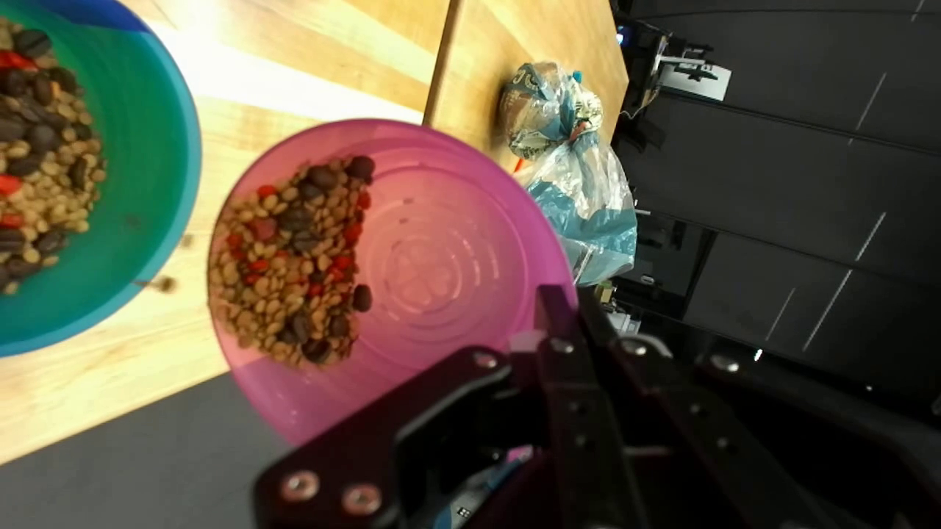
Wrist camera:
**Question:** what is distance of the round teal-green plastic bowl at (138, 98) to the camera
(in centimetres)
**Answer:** 20.1 centimetres

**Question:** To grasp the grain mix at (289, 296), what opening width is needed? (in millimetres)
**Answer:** 45 millimetres

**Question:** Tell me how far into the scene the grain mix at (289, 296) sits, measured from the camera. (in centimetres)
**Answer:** 17.6 centimetres

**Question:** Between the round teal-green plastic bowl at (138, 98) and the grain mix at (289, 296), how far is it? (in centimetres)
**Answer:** 10.0 centimetres

